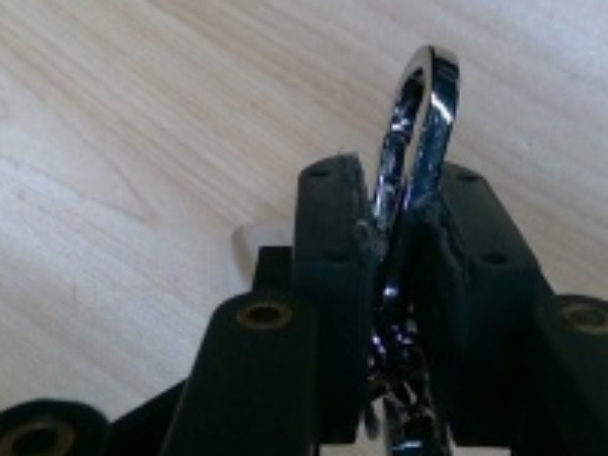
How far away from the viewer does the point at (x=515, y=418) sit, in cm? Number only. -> 7.8
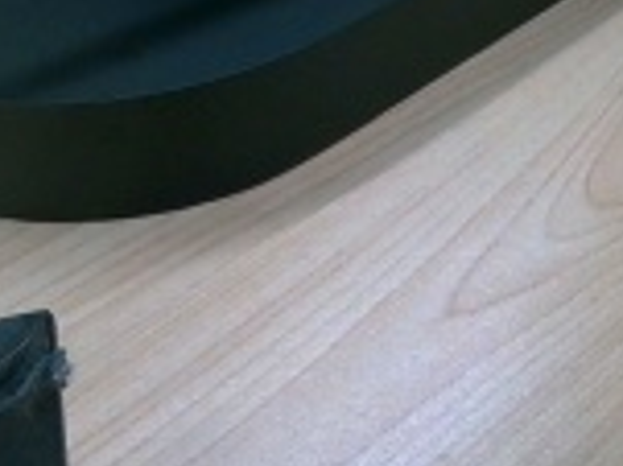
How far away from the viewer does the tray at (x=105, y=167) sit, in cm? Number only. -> 18.8
